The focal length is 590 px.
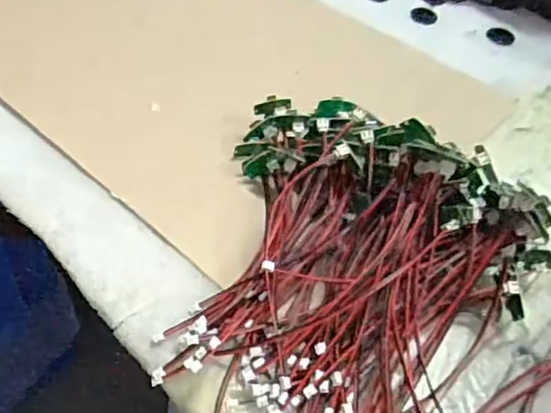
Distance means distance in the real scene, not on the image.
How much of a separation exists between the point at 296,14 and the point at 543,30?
0.237 m

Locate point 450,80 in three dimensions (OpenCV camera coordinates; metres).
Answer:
(0.159, -0.117, 0.591)

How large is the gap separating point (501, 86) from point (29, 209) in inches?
17.13

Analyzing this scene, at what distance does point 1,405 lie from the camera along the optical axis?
0.935m

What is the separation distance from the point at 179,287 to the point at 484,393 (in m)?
0.206

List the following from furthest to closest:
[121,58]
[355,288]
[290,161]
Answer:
[121,58] → [290,161] → [355,288]

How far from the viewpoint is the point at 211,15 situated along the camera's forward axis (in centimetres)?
61.7

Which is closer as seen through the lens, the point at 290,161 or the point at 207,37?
the point at 290,161

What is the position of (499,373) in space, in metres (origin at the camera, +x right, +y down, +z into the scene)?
(0.143, 0.109, 0.405)

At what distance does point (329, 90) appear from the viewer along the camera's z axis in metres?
0.602

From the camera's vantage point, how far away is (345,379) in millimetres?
360

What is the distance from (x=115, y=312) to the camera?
38.1cm

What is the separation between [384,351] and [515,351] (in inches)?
4.20

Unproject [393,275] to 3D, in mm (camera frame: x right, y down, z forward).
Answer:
(70, 43, 375)

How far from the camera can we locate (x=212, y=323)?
1.232 ft

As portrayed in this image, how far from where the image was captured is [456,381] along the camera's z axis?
39.5 centimetres

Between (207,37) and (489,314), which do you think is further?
(207,37)

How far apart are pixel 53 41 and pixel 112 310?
332 mm

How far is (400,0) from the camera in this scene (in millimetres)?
635

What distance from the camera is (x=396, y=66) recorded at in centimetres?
59.9

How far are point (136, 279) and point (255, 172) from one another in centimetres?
12.7

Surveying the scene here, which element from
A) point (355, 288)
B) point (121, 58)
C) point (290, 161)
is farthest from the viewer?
point (121, 58)
